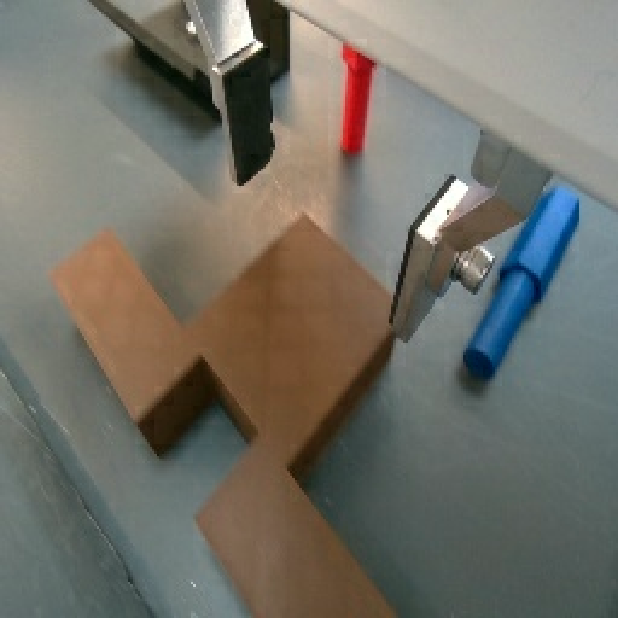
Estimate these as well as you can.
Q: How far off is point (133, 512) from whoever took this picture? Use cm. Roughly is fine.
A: roughly 15 cm
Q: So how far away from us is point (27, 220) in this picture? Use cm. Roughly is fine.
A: roughly 22 cm
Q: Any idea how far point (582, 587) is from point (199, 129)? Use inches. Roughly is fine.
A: roughly 11 in
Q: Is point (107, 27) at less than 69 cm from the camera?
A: yes
